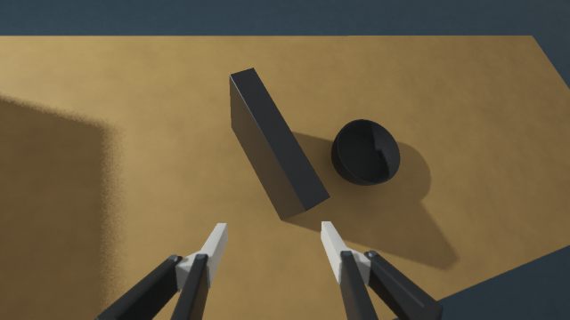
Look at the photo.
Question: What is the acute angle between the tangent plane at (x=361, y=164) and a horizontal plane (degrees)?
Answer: 0

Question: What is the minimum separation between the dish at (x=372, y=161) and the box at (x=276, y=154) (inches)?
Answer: 3.7

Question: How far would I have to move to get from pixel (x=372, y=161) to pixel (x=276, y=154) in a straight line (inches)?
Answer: 10.2

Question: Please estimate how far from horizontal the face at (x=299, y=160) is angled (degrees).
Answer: 0

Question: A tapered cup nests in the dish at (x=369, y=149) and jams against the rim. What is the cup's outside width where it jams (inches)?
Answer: 4.6

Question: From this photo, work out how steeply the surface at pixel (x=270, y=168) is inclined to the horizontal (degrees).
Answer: 90

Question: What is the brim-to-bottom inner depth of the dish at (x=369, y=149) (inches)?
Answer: 1.7

